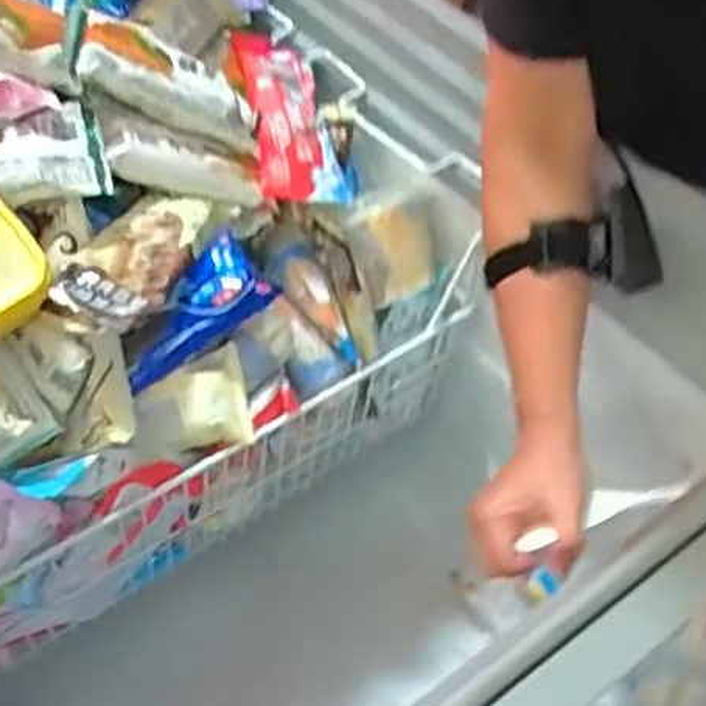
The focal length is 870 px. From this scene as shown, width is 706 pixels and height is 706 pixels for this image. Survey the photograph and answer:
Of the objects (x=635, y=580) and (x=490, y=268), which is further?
(x=490, y=268)

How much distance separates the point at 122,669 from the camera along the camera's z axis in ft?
3.208

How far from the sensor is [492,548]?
22.86 inches

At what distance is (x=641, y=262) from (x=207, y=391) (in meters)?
0.318

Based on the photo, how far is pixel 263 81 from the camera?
2.626 feet

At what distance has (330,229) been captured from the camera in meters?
0.736

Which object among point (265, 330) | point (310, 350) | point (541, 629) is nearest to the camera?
point (541, 629)

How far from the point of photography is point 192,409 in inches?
26.23

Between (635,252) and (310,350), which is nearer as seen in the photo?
(635,252)

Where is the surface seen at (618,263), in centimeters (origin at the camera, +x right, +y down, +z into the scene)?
(17.5, -5.5, 62.4)

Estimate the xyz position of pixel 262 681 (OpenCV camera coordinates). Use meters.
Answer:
(-0.107, 0.390, 0.987)

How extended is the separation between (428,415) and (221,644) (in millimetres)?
372

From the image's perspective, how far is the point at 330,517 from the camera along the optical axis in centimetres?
96.4

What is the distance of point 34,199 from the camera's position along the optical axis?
2.142 ft

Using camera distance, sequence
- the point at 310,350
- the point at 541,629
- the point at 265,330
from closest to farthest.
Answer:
the point at 541,629, the point at 265,330, the point at 310,350

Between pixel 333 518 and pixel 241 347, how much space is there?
1.068 feet

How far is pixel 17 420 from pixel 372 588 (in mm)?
540

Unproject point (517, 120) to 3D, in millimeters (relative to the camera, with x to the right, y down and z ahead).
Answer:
(106, -148, 628)

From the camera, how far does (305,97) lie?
31.42 inches

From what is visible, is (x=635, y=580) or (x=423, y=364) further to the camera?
(x=423, y=364)

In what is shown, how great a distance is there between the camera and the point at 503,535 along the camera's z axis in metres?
0.576

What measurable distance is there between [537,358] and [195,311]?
0.253 metres

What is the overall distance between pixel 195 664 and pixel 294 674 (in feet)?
0.394
